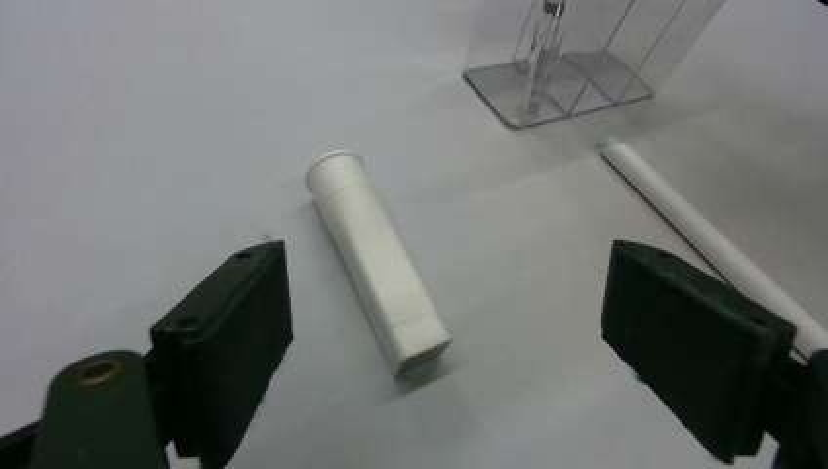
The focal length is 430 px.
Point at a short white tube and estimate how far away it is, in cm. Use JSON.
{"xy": [377, 258], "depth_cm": 15.3}
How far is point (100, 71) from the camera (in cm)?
21.9
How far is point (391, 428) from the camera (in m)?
0.140
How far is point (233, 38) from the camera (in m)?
0.254
